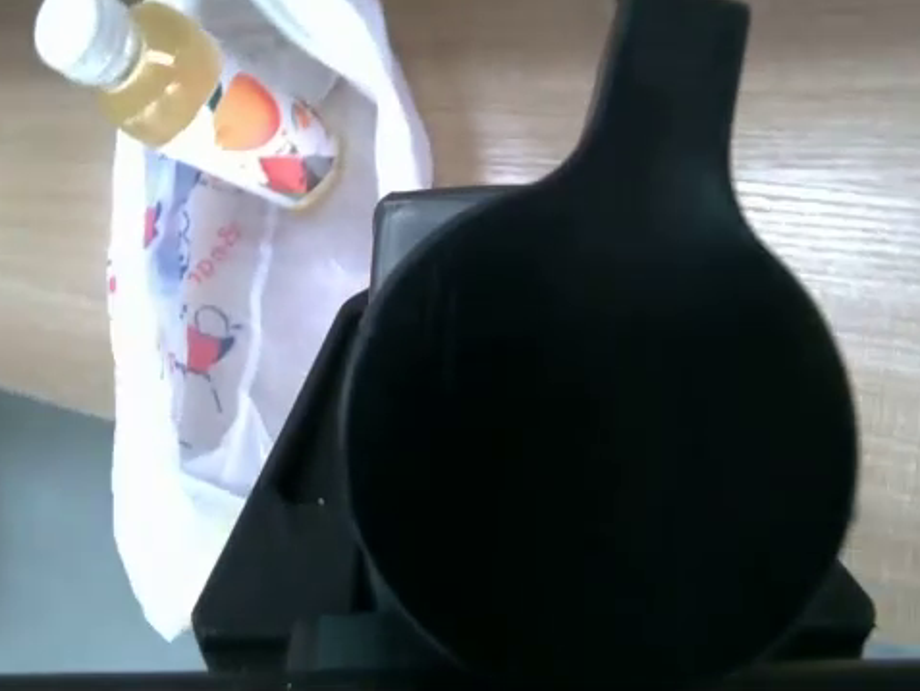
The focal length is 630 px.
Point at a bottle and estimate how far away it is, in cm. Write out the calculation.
Position in the image: (184, 99)
Edges: (149, 143), (219, 49)
Size in pixels = √((219 − 149)² + (143 − 49)²) = 117 px
Real size ≈ 6.2 cm
Distance from the camera = focal length × real size / size in pixels = 630 × 6.2 / 117 = 33.4 cm
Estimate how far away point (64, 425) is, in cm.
134.3
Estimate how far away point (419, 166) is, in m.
0.348
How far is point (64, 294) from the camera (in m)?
0.494
